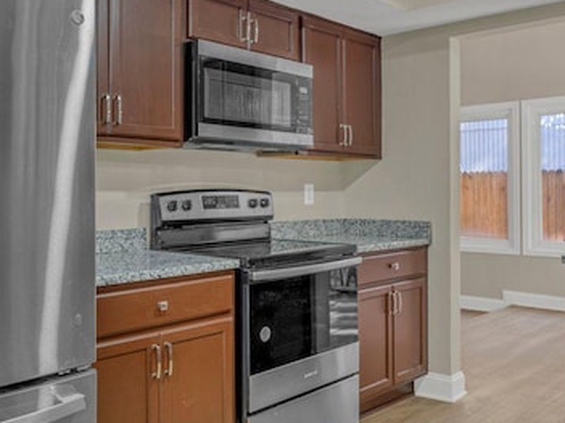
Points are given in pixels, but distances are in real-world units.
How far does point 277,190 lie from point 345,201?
62 centimetres

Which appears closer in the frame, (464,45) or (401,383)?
(401,383)

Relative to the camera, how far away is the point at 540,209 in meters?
6.47

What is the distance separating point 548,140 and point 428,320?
11.3ft

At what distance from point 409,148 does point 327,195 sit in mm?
583

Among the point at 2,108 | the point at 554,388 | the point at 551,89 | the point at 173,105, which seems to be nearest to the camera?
the point at 2,108

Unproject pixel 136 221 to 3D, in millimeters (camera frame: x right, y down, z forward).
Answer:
(-671, 45, 2892)

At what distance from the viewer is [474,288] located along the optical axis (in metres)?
6.80

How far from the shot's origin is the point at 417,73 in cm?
380

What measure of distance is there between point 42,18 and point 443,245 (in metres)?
2.68

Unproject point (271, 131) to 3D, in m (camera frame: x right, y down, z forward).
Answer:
(-0.06, -0.39, 3.12)

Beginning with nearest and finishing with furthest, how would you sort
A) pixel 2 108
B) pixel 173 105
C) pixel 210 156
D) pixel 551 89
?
pixel 2 108, pixel 173 105, pixel 210 156, pixel 551 89

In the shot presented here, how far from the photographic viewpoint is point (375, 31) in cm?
383

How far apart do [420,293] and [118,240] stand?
1.82m

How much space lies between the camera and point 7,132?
1491 millimetres

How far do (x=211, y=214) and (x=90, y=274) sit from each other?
4.76ft

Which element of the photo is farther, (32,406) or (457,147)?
(457,147)

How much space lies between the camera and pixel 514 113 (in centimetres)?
655

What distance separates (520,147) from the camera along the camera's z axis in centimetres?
653

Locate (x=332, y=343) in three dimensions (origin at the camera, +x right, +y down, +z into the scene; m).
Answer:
(0.23, 0.62, 2.98)

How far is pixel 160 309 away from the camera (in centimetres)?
228

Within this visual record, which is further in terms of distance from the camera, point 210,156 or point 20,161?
point 210,156

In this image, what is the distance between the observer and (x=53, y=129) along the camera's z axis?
5.23ft
